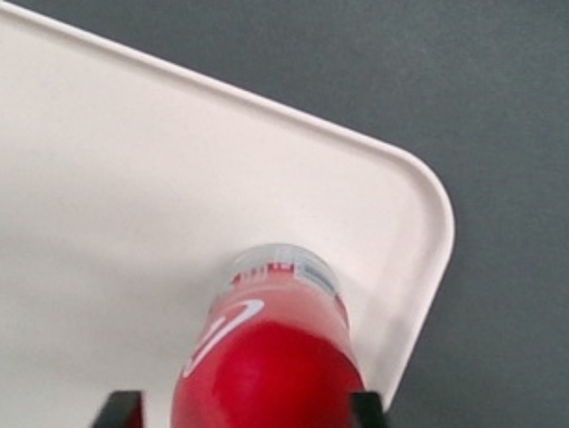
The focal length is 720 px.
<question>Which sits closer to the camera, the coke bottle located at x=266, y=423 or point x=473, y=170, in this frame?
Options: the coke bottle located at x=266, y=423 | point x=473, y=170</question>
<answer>the coke bottle located at x=266, y=423</answer>
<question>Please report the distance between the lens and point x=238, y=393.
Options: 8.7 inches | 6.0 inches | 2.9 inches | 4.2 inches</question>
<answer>6.0 inches</answer>
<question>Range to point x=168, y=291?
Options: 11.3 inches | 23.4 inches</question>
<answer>11.3 inches</answer>
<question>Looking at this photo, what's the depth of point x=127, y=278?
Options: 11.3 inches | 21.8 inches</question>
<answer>11.3 inches</answer>
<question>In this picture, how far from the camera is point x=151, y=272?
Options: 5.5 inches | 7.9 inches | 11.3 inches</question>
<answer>11.3 inches</answer>
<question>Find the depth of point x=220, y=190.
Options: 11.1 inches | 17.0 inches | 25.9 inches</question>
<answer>11.1 inches</answer>
